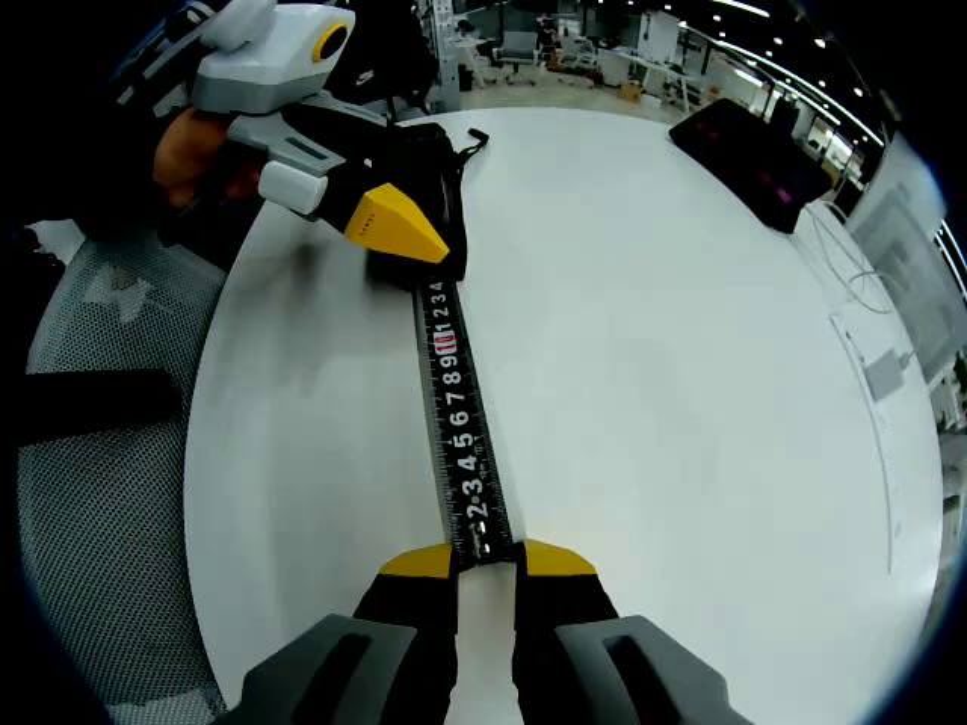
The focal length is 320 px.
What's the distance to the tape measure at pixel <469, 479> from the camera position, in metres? 0.116 metres
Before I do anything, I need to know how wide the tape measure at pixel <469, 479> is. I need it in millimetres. 22 millimetres
